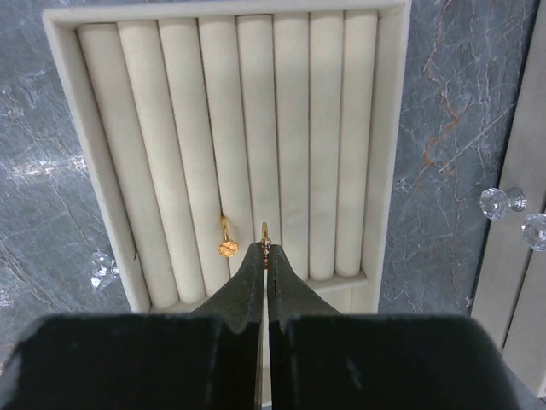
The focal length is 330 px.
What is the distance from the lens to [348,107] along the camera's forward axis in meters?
0.16

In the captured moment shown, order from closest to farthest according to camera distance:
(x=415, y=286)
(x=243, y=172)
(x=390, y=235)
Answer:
1. (x=243, y=172)
2. (x=390, y=235)
3. (x=415, y=286)

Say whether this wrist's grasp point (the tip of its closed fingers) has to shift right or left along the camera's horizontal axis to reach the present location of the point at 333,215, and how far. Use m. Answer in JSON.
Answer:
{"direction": "right", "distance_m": 0.036}

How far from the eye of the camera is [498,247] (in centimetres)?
21.4

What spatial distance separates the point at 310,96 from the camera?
0.15m

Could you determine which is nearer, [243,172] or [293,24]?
[293,24]

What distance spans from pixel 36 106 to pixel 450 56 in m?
0.20

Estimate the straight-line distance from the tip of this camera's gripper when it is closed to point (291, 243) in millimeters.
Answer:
36

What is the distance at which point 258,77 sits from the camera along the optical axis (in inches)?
5.64

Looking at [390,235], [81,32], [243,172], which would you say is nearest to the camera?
[81,32]

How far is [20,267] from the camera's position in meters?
0.18

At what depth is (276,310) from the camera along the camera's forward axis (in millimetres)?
80

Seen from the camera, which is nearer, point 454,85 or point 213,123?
point 213,123

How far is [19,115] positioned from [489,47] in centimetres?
22.9

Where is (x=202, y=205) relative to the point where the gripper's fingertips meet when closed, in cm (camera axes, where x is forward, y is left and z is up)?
(1.4, 3.2, 2.1)

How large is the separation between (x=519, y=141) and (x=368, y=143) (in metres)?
0.09

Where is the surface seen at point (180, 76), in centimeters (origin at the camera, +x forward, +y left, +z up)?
(13.7, 3.8, 5.3)

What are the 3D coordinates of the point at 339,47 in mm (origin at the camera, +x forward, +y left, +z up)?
(143, -29, 68)

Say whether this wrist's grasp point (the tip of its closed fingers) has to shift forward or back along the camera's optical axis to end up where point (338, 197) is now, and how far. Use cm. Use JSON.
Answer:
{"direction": "forward", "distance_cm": 2.8}

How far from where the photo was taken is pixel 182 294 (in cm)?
18.3

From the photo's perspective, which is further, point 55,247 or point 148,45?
point 55,247

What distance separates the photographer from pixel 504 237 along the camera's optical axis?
20.7 cm

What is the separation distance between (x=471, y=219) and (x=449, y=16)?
0.12 meters

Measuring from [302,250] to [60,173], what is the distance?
12.8cm

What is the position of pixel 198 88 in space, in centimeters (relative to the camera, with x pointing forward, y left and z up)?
(14.0, 3.1, 4.9)

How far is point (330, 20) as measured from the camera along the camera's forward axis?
0.448 ft

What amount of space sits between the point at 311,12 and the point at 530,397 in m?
0.42
